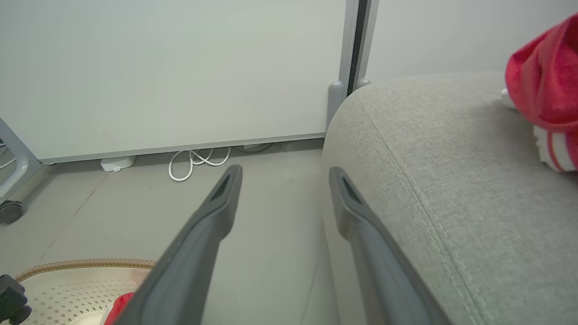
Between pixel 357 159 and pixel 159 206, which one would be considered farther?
pixel 159 206

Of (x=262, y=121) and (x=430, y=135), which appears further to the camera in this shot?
(x=262, y=121)

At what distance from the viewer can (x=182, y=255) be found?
63 millimetres

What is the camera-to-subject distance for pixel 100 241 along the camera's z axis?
52.9 cm

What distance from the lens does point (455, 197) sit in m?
0.154

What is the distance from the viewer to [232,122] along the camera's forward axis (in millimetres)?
650

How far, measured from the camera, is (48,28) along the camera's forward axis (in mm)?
451

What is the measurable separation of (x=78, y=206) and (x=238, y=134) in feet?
1.655

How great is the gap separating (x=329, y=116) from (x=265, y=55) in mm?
254

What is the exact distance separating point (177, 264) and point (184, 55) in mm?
580

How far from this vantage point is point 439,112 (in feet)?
0.741

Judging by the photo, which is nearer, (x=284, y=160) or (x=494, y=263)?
(x=494, y=263)

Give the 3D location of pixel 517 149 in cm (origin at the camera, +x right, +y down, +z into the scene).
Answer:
(18.1, -0.9, 16.5)

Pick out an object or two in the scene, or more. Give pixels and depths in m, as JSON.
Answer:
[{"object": "seat", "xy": [429, 158], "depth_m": 0.187}]

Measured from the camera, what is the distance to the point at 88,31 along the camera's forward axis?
0.465 m

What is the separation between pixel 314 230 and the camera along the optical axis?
533 mm

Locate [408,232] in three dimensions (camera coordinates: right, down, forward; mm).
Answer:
(89, 53, 161)

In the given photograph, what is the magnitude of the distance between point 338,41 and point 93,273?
0.670 meters
